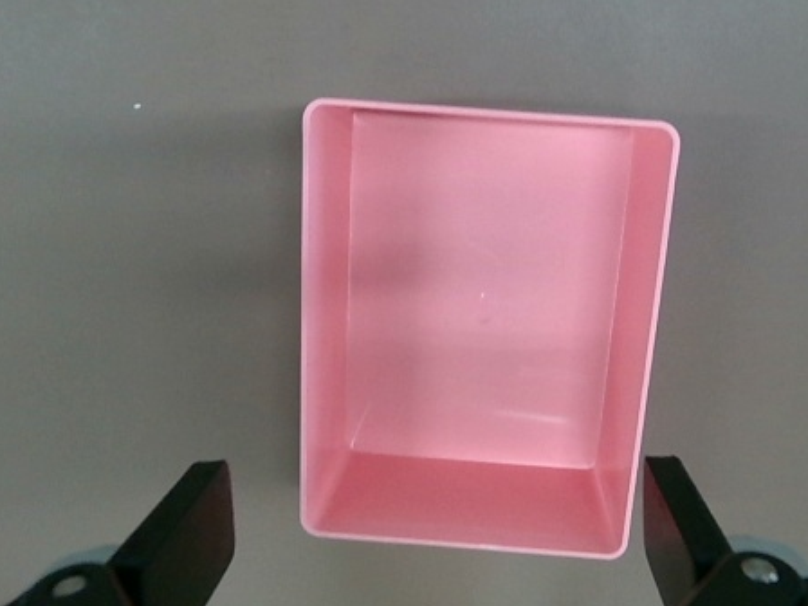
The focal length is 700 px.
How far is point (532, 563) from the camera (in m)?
0.62
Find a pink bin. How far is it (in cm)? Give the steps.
Location: (486, 244)
Opposite edges: (462, 545), (492, 110)
Span in pixels = √((492 − 462)² + (545 − 110)²) = 436 px
Physical span ≈ 32.8 cm
Distance from the camera = focal length × physical span / span in pixels = 700 × 32.8 / 436 = 52.7 cm
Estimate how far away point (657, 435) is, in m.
0.59
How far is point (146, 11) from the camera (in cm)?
53.2
